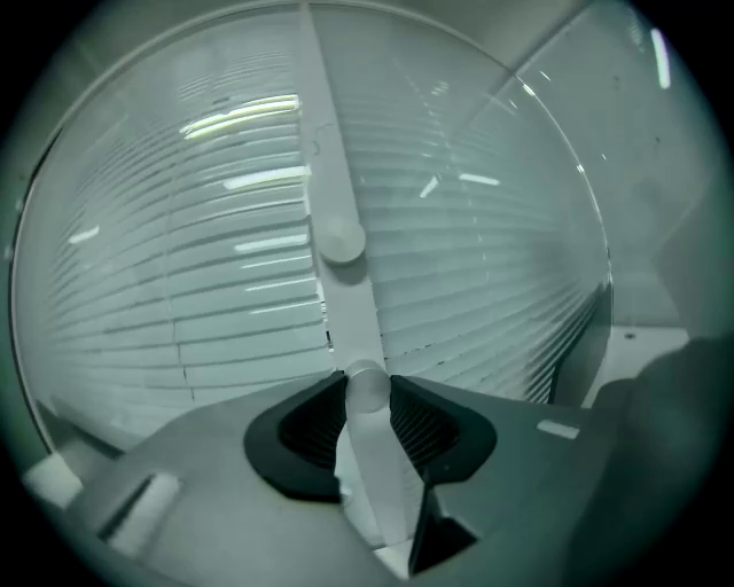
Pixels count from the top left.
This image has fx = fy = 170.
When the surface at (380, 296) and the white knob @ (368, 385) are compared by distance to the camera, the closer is the white knob @ (368, 385).
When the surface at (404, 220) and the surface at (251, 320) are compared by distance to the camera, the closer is the surface at (251, 320).
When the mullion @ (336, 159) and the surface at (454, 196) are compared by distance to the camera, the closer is the mullion @ (336, 159).
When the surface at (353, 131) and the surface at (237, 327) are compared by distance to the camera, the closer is the surface at (237, 327).
